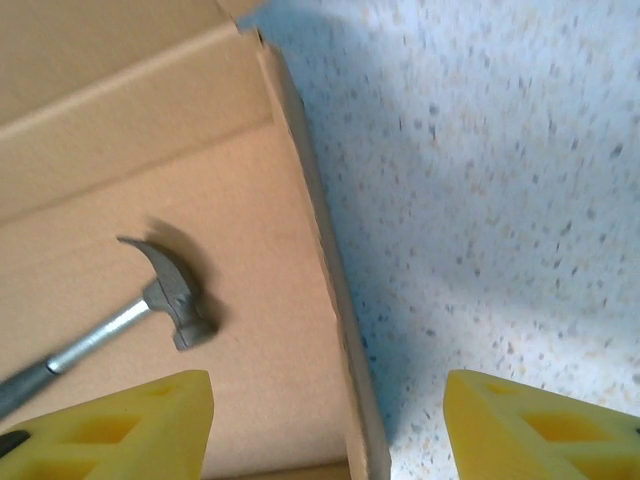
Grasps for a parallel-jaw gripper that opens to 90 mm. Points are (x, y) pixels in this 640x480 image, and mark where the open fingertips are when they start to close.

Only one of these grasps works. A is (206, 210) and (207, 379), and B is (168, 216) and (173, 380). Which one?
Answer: B

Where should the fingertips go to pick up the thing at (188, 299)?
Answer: [[132, 331], [224, 251]]

